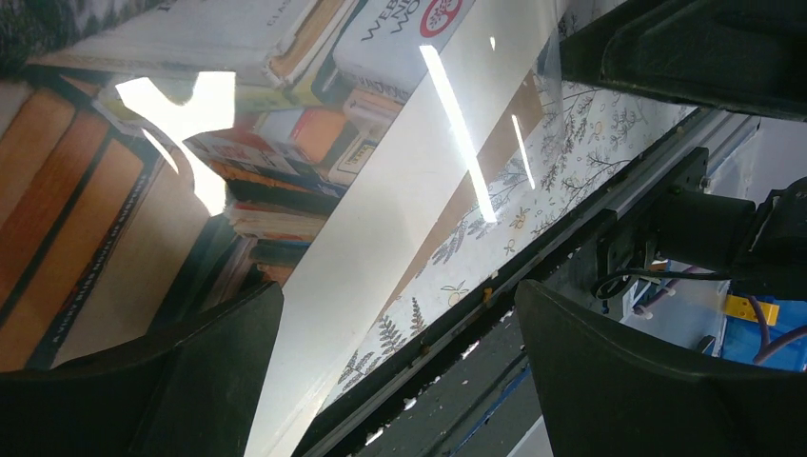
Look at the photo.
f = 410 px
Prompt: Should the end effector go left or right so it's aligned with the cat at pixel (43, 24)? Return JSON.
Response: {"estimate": "left"}

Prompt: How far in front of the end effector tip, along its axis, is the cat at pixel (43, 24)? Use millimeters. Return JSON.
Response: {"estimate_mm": 20}

